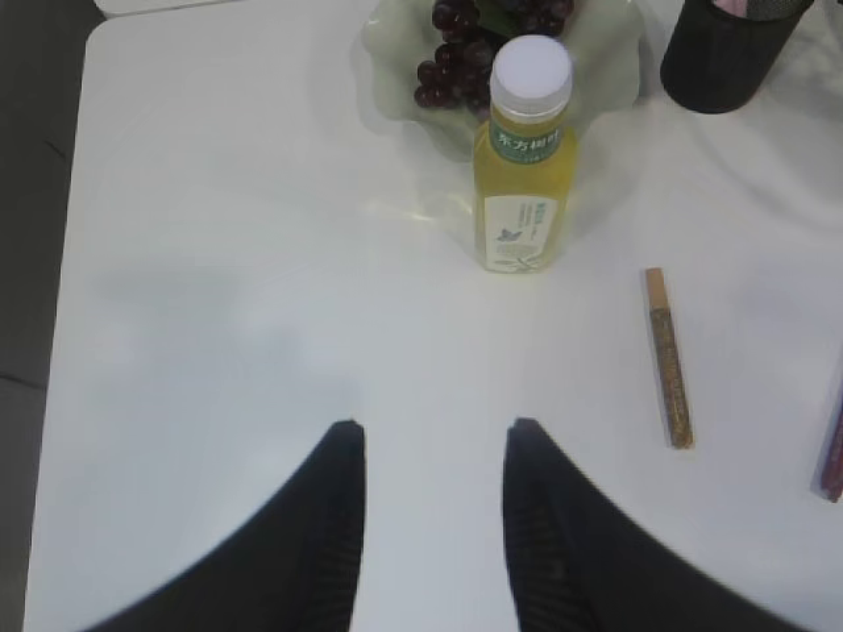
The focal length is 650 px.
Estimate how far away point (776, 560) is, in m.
0.416
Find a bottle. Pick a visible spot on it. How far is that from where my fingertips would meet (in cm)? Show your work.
Where the fingertips would meet: pixel (433, 465), depth ≈ 12.0 cm
Bottle: pixel (524, 150), depth ≈ 35.5 cm
Ahead = object depth - fingertip depth = 35.5 - 12.0 = 23.5 cm
Right of the fingertips ≈ 5.4 cm
Down from the fingertips ≈ -11.0 cm
Distance = sqrt(ahead^2 + right^2 + down^2) = sqrt(23.5^2 + 5.4^2 + (-11.0)^2) = 26.5 cm
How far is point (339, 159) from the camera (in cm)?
54.7
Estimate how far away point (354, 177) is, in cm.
54.0
